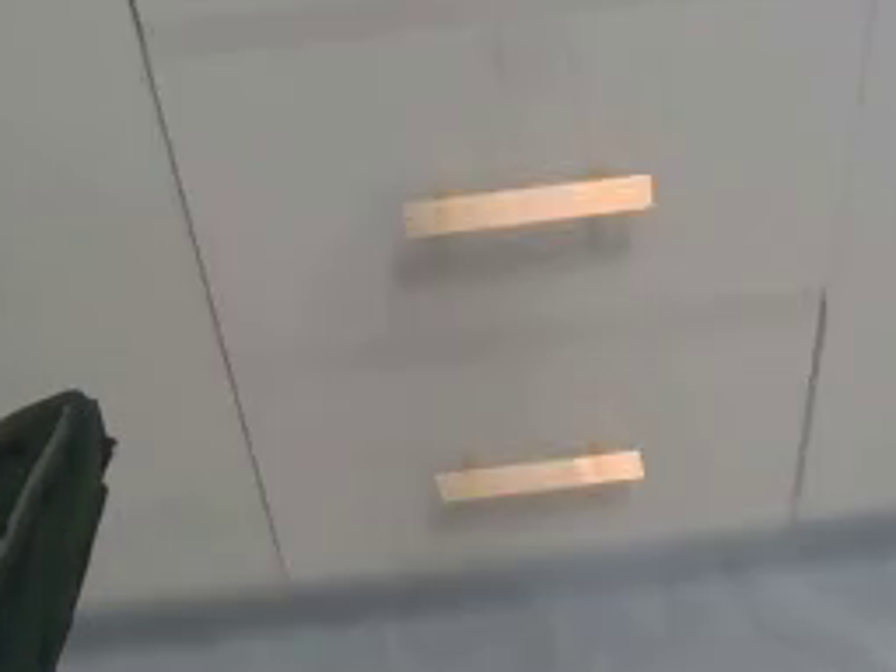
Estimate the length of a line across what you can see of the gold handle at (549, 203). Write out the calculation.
Physical size ~ 14.8 cm
Opposite edges: (403, 222), (653, 191)
Apparent size = sqrt((653 - 403)**2 + (222 - 191)**2) = 252 px
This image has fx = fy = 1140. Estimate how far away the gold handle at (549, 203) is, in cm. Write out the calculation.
Distance = focal length * physical size / apparent size = 1140 * 14.8 / 252 = 67.0 cm
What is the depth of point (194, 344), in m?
0.731
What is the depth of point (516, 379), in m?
0.762
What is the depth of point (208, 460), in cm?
79.7
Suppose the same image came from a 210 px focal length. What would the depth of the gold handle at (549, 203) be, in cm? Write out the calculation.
Distance = focal length * physical size / apparent size = 210 * 14.8 / 252 = 12.3 cm
